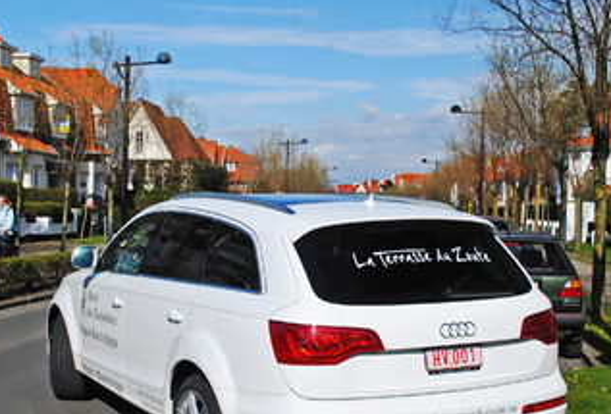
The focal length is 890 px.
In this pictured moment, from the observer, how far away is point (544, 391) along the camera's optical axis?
5.00 metres

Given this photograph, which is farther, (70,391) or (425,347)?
(70,391)

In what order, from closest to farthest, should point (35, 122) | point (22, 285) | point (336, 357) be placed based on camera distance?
point (336, 357), point (22, 285), point (35, 122)

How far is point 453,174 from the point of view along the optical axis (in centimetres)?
6910

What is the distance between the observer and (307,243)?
4.80 m

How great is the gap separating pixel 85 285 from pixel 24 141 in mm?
39649

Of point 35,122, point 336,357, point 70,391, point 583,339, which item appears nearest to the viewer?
point 336,357

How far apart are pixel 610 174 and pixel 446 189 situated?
20.9m

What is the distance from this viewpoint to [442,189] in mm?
79501

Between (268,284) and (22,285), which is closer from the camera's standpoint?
(268,284)

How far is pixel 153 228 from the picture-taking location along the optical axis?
645cm

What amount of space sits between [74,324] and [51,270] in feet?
35.5

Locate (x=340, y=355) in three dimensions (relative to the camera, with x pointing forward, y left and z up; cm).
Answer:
(440, -17, -73)

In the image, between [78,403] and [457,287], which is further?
[78,403]

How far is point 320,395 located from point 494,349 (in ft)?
3.52

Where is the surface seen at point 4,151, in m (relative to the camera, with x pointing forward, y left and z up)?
(43.33, 14.80, 2.75)

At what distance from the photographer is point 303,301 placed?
4.50 meters

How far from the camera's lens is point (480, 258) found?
5166mm

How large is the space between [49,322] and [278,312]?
4126mm

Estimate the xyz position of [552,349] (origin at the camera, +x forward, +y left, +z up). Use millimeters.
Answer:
(5100, -1388, -807)

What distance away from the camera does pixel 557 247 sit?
39.5ft

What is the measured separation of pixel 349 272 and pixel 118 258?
8.78 feet

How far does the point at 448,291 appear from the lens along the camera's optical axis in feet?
16.0
